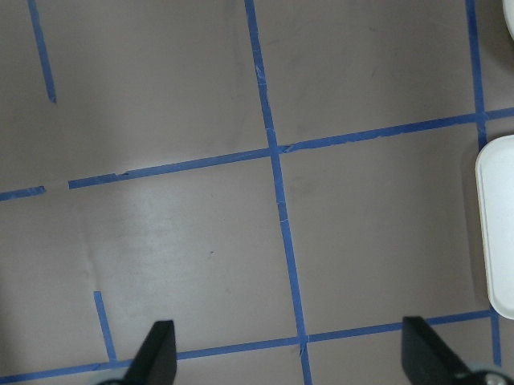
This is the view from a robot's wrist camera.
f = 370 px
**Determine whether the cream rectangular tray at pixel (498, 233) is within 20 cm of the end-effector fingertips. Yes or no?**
No.

